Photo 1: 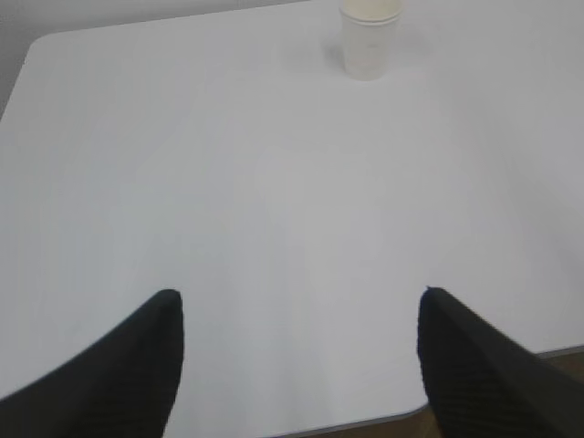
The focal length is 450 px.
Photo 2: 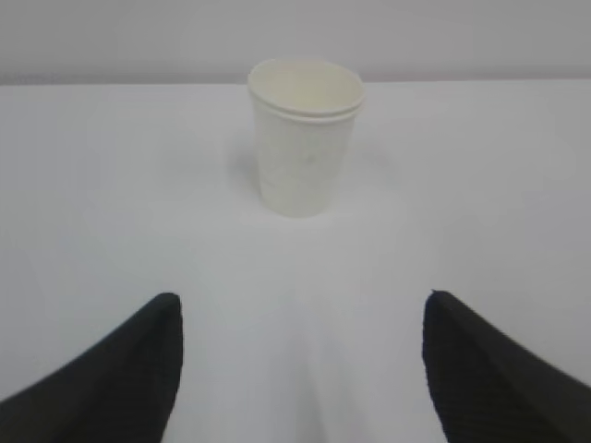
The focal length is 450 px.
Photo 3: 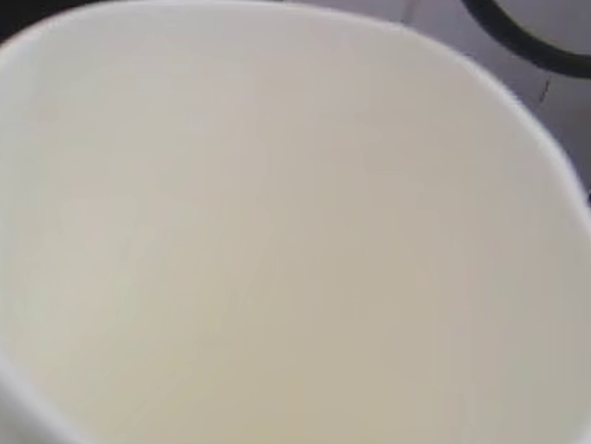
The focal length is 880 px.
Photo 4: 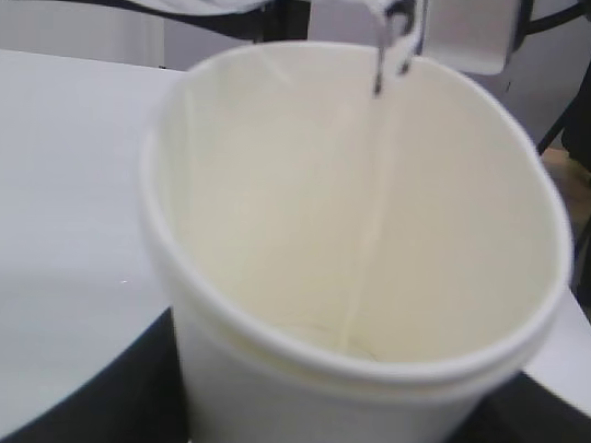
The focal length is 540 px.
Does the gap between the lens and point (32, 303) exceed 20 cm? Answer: yes
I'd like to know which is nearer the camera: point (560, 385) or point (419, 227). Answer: Going with point (419, 227).
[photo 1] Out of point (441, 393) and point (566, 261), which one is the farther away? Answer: Point (566, 261).
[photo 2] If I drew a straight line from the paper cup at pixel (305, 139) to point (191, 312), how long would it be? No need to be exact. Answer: Close to 12 cm.
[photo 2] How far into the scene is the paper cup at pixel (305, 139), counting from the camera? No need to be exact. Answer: Somewhere near 27 cm.
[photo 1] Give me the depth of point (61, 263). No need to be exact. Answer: Maybe 42 cm.
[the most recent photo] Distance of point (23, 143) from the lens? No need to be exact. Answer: Its depth is about 42 cm.
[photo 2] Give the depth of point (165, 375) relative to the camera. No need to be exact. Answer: Point (165, 375) sits about 11 cm away.
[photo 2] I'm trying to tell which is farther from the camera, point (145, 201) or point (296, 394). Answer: Point (145, 201) is farther.
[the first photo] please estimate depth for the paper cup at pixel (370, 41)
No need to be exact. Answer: 52 cm.
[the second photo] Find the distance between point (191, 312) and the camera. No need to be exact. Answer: The depth is 25 cm.
